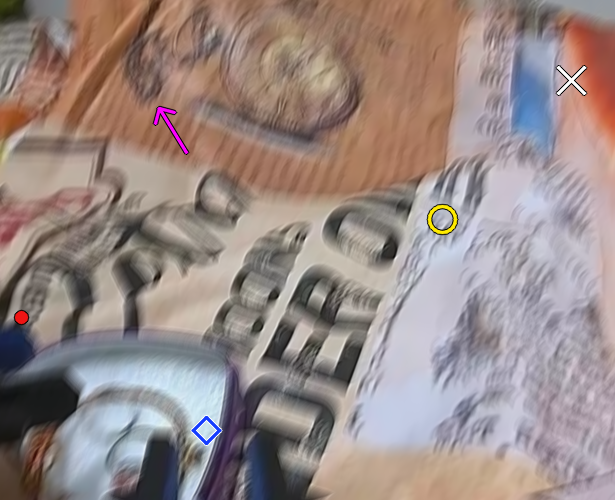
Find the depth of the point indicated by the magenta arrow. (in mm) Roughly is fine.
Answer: In camera coordinates, the point indicated by the magenta arrow has a depth of 432 millimetres.
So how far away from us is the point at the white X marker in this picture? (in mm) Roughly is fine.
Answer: Measured from the camera, the point at the white X marker is 513 millimetres away.
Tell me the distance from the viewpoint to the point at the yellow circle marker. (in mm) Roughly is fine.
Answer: The image puts the point at the yellow circle marker at a depth of 303 millimetres.
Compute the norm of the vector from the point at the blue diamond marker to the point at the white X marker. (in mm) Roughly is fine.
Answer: The distance from the point at the blue diamond marker to the point at the white X marker is 528 millimetres.
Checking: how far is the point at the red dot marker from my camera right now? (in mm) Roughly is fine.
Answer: From where the picture was taken, the point at the red dot marker is about 246 millimetres away.
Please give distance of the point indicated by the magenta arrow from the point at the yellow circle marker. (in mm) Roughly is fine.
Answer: The point at the yellow circle marker lies at a distance from the point indicated by the magenta arrow of about 259 millimetres.
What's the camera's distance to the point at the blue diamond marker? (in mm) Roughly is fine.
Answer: Relative to the camera, the point at the blue diamond marker sits at a depth of 186 millimetres.
